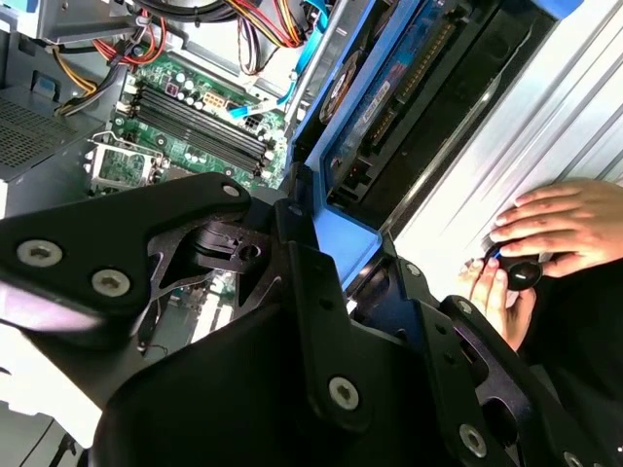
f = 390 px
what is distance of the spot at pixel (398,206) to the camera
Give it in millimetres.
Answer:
135 mm
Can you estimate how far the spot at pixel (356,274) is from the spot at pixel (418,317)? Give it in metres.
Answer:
0.042 m
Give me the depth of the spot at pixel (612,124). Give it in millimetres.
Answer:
398 mm
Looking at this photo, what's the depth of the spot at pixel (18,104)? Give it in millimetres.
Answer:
351 mm
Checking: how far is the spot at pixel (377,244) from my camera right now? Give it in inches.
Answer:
5.3 in
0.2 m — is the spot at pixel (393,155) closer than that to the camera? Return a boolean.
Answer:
true
